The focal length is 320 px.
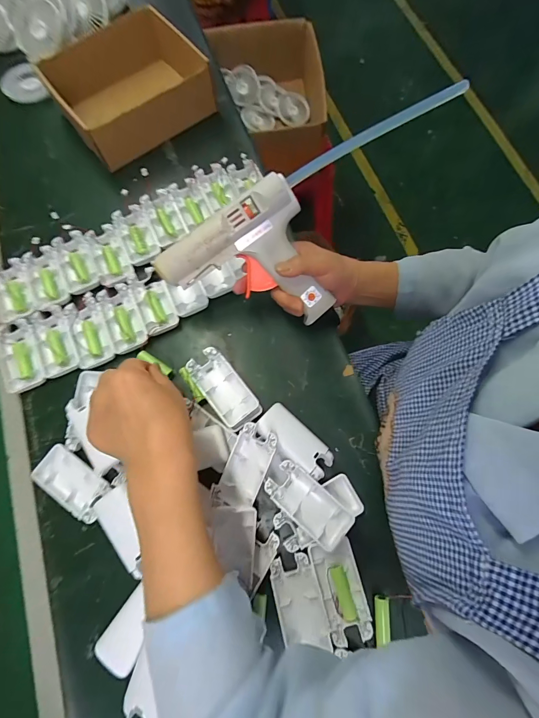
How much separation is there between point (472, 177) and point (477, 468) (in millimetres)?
1661

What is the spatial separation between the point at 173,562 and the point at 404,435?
0.218 meters

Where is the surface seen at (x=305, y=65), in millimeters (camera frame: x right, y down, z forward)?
(93, -752, 827)

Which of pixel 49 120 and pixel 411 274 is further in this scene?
pixel 49 120

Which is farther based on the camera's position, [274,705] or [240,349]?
[240,349]

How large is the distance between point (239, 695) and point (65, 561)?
0.267 meters

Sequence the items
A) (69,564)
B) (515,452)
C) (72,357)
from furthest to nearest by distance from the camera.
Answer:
(72,357) > (69,564) > (515,452)

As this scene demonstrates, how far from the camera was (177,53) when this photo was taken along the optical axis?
563 millimetres

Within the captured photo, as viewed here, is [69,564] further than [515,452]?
Yes

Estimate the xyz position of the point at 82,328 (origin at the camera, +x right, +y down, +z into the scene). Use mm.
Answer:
(-246, -41, 426)

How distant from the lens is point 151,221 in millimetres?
472

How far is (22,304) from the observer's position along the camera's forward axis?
438 millimetres

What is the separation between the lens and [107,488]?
36.8 cm

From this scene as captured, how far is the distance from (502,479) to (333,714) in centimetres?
15.5

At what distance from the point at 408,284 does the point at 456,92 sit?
0.699 feet

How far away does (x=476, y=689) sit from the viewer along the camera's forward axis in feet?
0.532

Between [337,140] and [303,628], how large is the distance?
1.779 meters

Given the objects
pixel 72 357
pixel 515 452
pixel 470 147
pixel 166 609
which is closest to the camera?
pixel 515 452

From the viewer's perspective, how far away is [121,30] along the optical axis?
52.0 centimetres

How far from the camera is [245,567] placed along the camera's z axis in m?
0.339

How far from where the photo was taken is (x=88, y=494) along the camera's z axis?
0.376 meters

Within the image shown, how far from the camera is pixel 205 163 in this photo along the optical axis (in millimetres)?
510

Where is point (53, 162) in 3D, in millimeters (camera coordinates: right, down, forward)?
(-346, -315, 520)
